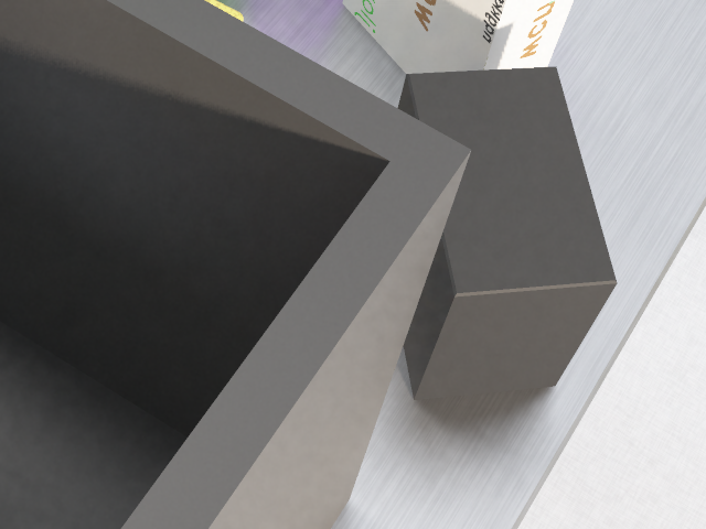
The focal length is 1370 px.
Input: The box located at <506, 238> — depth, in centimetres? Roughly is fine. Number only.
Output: 45
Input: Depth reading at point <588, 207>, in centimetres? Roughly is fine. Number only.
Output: 46
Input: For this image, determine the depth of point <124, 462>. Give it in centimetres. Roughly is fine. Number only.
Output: 48
